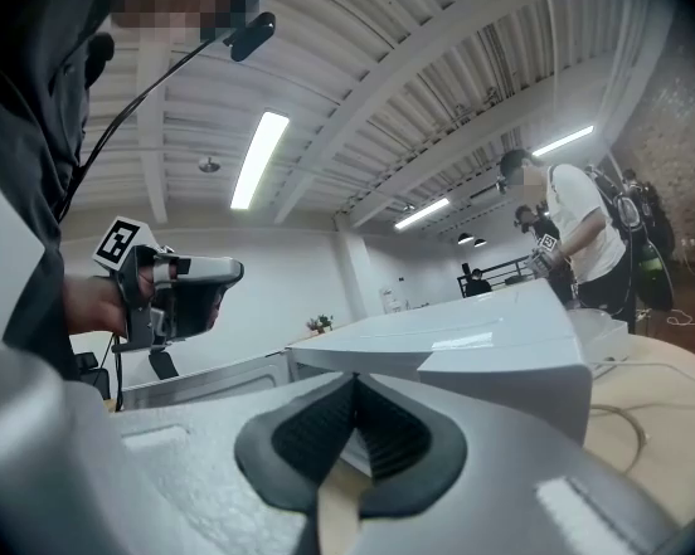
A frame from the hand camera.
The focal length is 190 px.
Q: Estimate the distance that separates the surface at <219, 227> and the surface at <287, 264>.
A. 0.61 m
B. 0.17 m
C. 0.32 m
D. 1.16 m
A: D
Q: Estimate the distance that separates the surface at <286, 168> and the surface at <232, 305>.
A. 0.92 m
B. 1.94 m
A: B
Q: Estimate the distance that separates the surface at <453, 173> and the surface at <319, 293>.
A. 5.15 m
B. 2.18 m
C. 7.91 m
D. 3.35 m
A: D
